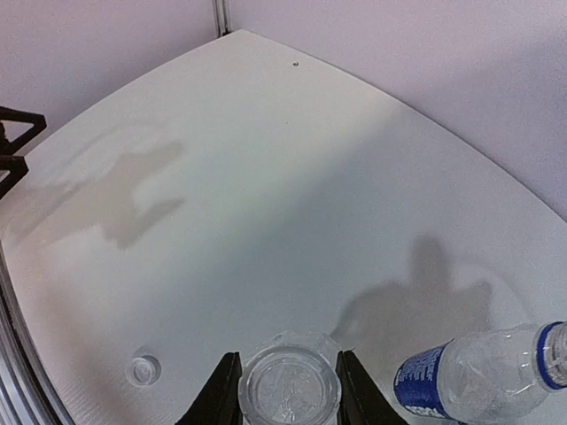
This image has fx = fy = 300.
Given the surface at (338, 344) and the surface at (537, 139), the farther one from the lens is the surface at (537, 139).
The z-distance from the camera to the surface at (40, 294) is 304 millimeters.
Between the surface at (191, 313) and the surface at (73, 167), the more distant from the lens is the surface at (73, 167).
